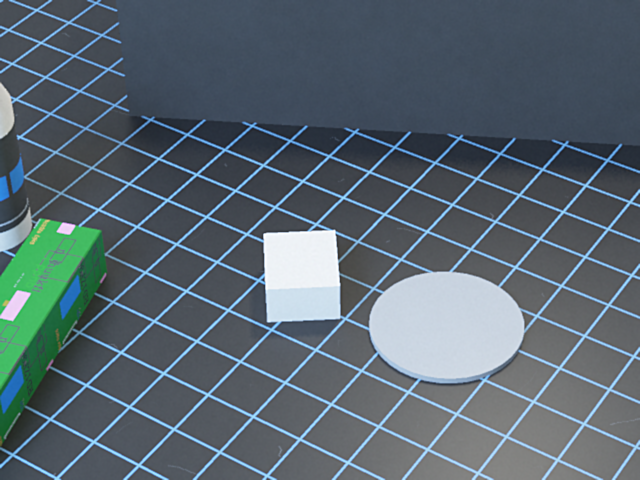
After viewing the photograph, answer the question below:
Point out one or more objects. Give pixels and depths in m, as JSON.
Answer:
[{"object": "coaster", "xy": [446, 327], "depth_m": 1.044}]

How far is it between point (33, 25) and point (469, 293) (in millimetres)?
454

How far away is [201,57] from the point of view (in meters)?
1.183

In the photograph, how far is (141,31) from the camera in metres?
1.175

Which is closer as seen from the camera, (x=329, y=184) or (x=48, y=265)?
(x=48, y=265)

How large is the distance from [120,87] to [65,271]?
0.824ft

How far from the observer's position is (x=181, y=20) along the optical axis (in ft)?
3.822

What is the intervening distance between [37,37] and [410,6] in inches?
12.92

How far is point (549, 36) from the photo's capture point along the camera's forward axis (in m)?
1.137

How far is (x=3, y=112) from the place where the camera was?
105.5 centimetres

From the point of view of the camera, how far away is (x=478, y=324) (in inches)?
41.16

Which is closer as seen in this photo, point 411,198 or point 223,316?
point 223,316

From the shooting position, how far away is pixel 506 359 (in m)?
1.022

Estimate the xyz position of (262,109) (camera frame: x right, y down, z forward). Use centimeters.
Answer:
(-4.1, -9.4, 120.7)

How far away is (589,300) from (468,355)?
3.78 inches

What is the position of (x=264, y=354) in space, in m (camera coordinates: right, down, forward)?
(-0.034, 0.071, 1.035)

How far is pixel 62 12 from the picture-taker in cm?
133.1

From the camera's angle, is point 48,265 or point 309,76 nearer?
point 48,265
